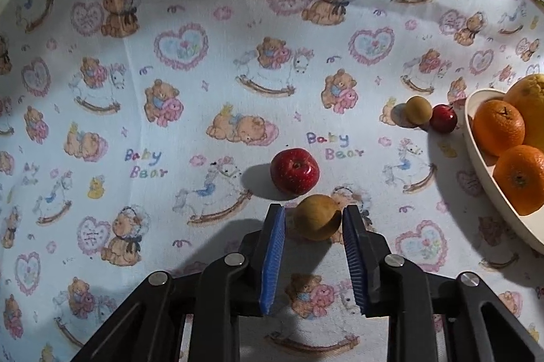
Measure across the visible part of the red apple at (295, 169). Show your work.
Actual size ≈ 2.6 cm
Opposite edges: (276, 187), (312, 156)
Size in the image = √((312 - 276)² + (187 - 156)²) = 48 px
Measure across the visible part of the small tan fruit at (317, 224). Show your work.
Actual size ≈ 2.3 cm
Opposite edges: (317, 194), (317, 241)
Size in the image = 241 - 194 = 47 px
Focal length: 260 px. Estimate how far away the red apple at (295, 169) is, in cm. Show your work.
Distance = focal length × actual size / size in the image = 260 × 2.6 / 48 = 14.1 cm
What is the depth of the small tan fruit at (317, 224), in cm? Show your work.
Distance = focal length × actual size / size in the image = 260 × 2.3 / 47 = 12.7 cm
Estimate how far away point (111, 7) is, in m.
0.10
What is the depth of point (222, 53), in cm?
15.1
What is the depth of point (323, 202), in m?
0.12
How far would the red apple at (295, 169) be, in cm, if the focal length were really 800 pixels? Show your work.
Distance = focal length × actual size / size in the image = 800 × 2.6 / 48 = 43.3 cm
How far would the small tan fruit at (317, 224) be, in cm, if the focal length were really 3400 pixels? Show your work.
Distance = focal length × actual size / size in the image = 3400 × 2.3 / 47 = 166.4 cm
